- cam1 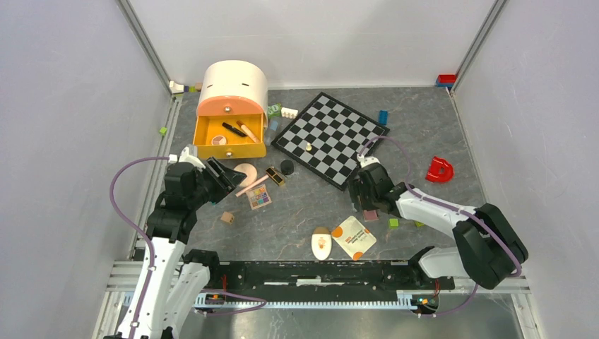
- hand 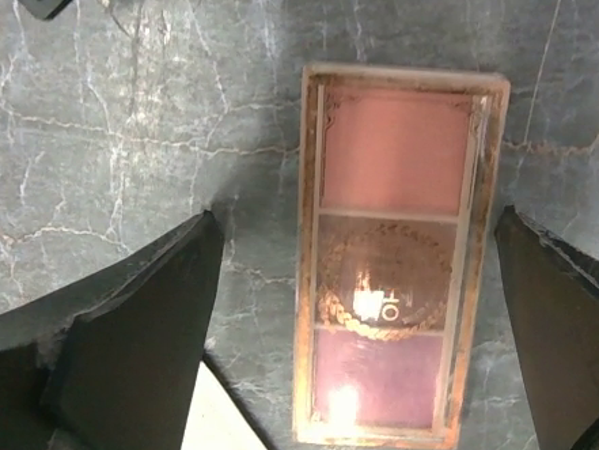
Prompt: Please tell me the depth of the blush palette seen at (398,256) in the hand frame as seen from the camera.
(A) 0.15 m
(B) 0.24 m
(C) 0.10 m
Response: A

